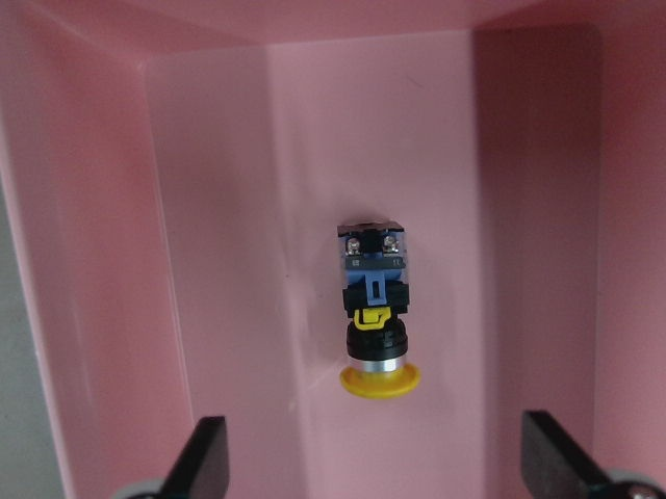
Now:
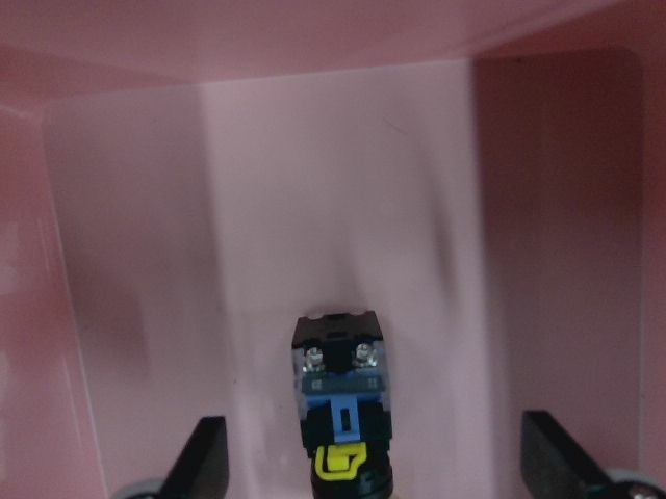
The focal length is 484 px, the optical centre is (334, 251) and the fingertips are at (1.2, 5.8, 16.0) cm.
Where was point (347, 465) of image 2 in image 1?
[377, 319]
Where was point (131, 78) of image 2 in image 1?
[217, 40]
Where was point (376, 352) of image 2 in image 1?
[398, 243]
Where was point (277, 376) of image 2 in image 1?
[319, 272]
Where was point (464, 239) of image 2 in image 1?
[464, 170]
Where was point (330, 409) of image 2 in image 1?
[364, 281]
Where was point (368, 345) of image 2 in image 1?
[393, 237]
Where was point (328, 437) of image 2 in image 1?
[362, 302]
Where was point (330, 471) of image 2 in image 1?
[365, 323]
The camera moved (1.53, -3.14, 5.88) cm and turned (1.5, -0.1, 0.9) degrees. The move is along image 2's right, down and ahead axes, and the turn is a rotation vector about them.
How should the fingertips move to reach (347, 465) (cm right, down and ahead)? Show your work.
Match in image 1: (377, 319)
Lens distortion: small
Without the rotation = (377, 319) rotated by (-1.5, 0.1, -0.9) degrees = (379, 331)
Parallax in y = 331 - 465 = -134 px
Pixels from centre = 331 - 251 = 80 px
Depth = (focal length * move down - pixels from centre * move ahead) / parallax = (484 * (-3.14) - 80 * 5.88) / (-134) = (-1519.76 - 470.4) / (-134) = -1990.16 / (-134) = 14.9 cm
Right of the camera = (x - centre x) * depth / focal length = (347 - 334) * 14.9 / 484 = 0.4 cm
Down from the camera = (y - centre y) * depth / focal length = (465 - 251) * 14.9 / 484 = 6.6 cm
Offset = (right, down, depth) - fingertips = (0.4, 6.6, 14.9) - (1.2, 5.8, 16.0) = (-0.8, 0.8, -1.1) cm
Between the fingers? yes
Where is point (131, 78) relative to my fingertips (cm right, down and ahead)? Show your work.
Match in image 1: (217, 40)
Lens distortion: small
Without the rotation = (217, 40) rotated by (-1.5, 0.1, -0.9) degrees = (216, 57)
Parallax in x = 216 - 131 = 85 px
Pixels from centre = 216 - 334 = -118 px
Depth = (focal length * move right - pixels from centre * move ahead) / parallax = (484 * 1.53 - (-118) * 5.88) / 85 = (740.52 - (-693.84)) / 85 = 1434.36 / 85 = 16.9 cm
Right of the camera = (x - centre x) * depth / focal length = (131 - 334) * 16.9 / 484 = -7.1 cm
Down from the camera = (y - centre y) * depth / focal length = (78 - 251) * 16.9 / 484 = -6.0 cm
Offset = (right, down, depth) - fingertips = (-7.1, -6.0, 16.9) - (1.2, 5.8, 16.0) = (-8.3, -11.8, 0.9) cm
Between the fingers? no
